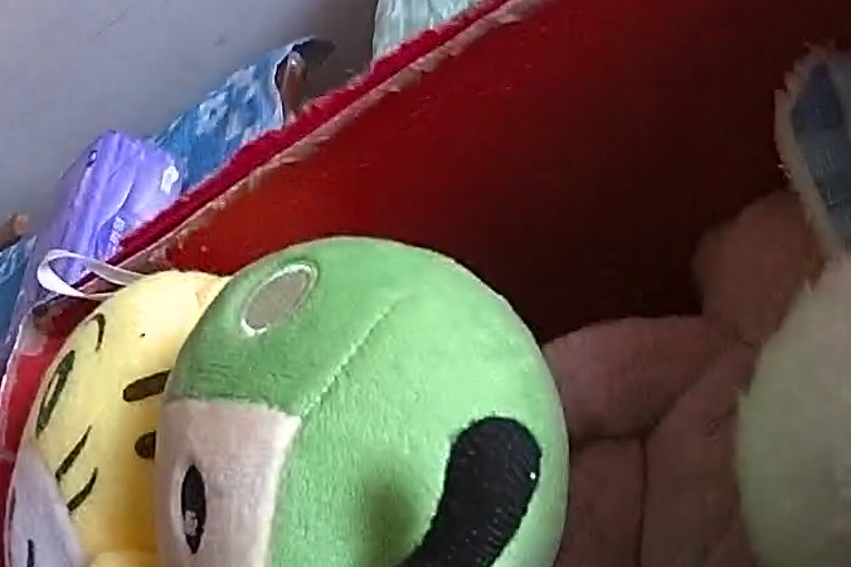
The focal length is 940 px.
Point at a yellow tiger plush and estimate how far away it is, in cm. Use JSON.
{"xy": [101, 386], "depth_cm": 20.0}
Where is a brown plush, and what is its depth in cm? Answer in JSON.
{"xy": [630, 372], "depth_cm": 18.1}
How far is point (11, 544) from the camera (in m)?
0.215
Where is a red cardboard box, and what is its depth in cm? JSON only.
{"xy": [718, 68], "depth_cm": 17.0}
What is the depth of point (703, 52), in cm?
16.8
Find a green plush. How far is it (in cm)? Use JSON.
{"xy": [377, 423], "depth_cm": 12.3}
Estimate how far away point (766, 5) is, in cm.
15.5
